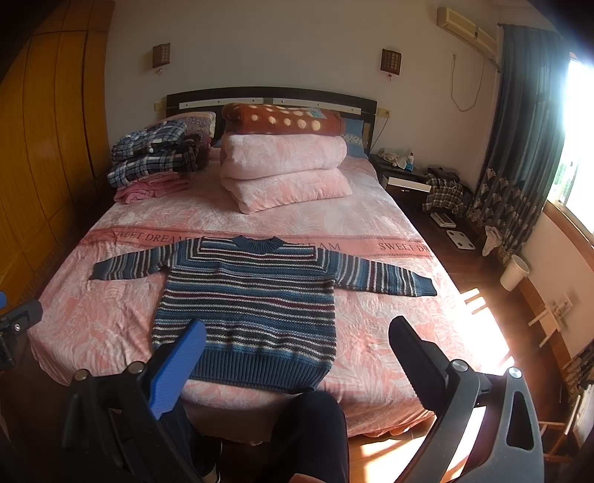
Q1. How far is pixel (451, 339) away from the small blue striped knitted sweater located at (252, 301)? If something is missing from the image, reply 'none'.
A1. About 64.0 centimeters

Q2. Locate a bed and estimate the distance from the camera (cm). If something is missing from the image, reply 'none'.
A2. (371, 334), 57.8 centimeters

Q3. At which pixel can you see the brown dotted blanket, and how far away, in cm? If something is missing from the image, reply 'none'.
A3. (281, 120), 86.1 centimeters

